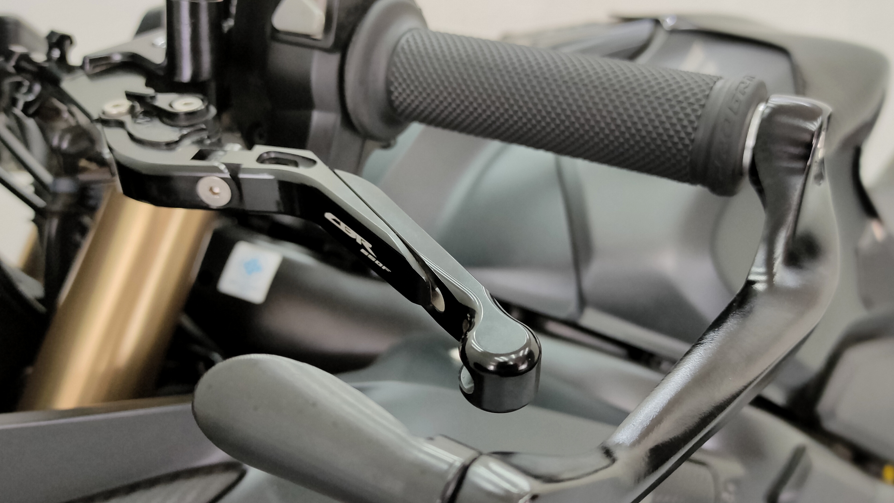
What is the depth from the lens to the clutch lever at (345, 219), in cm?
27.1
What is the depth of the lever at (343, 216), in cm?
27.1
